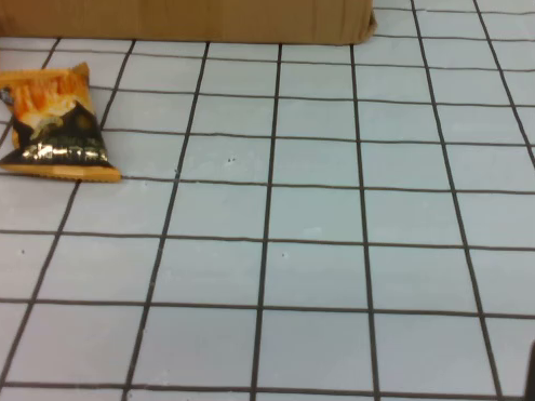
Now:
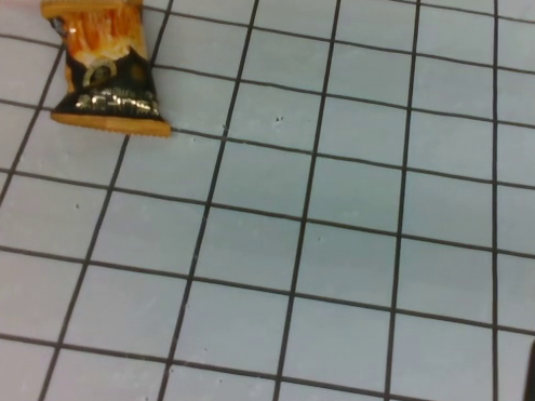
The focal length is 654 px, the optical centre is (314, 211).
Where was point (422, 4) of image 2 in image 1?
[356, 65]
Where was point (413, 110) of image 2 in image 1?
[362, 142]
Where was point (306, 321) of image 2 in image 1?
[278, 331]
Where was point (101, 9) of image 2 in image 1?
[47, 77]
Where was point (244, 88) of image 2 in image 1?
[194, 139]
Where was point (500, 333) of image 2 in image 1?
[489, 320]
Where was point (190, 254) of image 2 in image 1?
[146, 282]
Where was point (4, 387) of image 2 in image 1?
out of view
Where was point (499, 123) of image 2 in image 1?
[447, 144]
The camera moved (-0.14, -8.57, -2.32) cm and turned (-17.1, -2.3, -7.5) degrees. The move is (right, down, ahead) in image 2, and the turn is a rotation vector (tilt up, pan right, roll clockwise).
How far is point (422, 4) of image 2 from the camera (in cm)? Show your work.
In image 1: (356, 65)
Lens distortion: small
Corrected for the turn = (356, 65) rotated by (17.1, 2.3, 7.5) degrees = (424, -152)
Disparity in y = -152 − 4 = -156 px
Pixels from centre = -152 − 211 = -363 px
Depth = (focal length × move down − pixels from centre × move ahead) ÷ disparity = (654 × (-8.57) − (-363) × (-2.32)) ÷ (-156) = (-5604.78 − 842.16) ÷ (-156) = -6446.94 ÷ (-156) = 41.3 cm
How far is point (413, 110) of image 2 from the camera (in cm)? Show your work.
In image 1: (362, 142)
Lens distortion: small
Corrected for the turn = (362, 142) rotated by (17.1, 2.3, 7.5) degrees = (416, -59)
Disparity in y = -59 − 110 = -169 px
Pixels from centre = -59 − 211 = -270 px
Depth = (focal length × move down − pixels from centre × move ahead) ÷ disparity = (654 × (-8.57) − (-270) × (-2.32)) ÷ (-169) = (-5604.78 − 626.4) ÷ (-169) = -6231.18 ÷ (-169) = 36.9 cm
